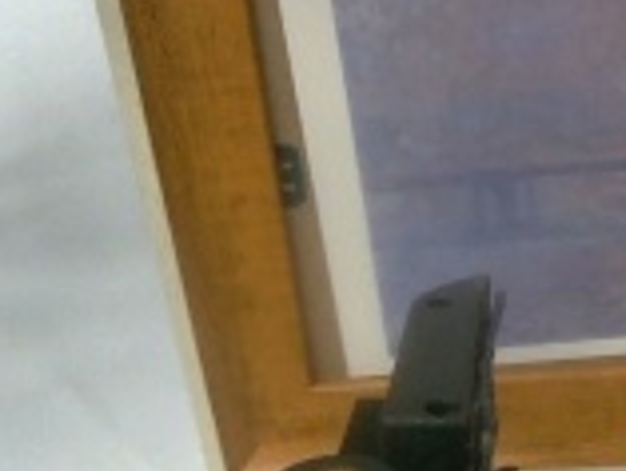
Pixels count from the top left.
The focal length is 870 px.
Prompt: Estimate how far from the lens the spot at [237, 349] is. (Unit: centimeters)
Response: approximately 21.6 cm

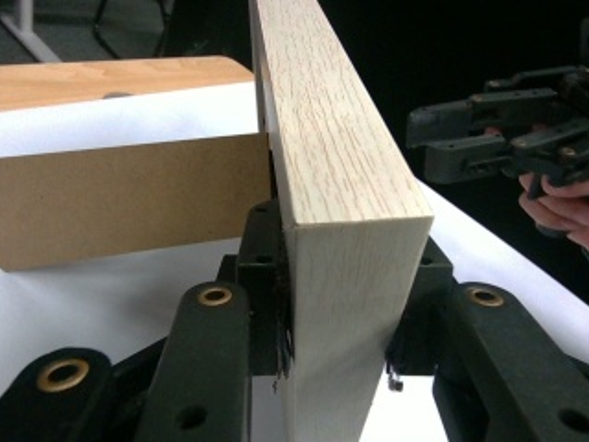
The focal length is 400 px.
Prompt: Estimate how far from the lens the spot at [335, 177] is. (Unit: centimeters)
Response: approximately 6.9 cm

